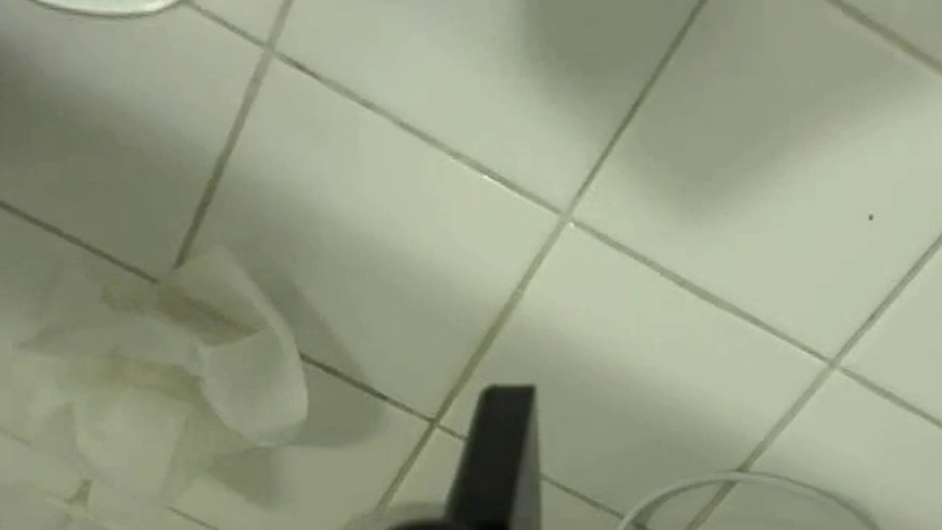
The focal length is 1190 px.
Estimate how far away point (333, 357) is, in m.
0.456
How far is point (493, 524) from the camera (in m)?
0.123
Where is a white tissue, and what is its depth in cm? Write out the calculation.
Pixel: (169, 388)
Endpoints: (28, 401), (299, 359)
Apparent span = √((299 − 28)² + (401 − 359)²) = 274 px
Actual span ≈ 10.1 cm
Depth = focal length × actual span / apparent span = 1190 × 10.1 / 274 = 43.9 cm
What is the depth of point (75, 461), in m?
0.492
